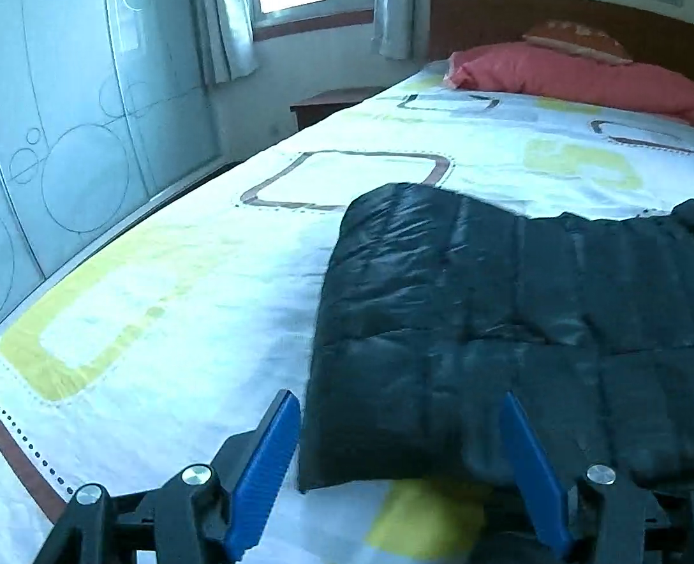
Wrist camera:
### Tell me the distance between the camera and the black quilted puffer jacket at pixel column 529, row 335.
0.189 meters

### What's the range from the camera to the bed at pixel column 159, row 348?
0.255 meters

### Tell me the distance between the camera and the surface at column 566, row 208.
0.358 meters

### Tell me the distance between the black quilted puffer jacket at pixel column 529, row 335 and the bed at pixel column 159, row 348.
0.238 meters

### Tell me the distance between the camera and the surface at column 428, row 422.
0.149 meters

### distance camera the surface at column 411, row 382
0.166 meters

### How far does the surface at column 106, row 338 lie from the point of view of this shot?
0.270 meters

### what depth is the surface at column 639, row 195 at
0.372 meters

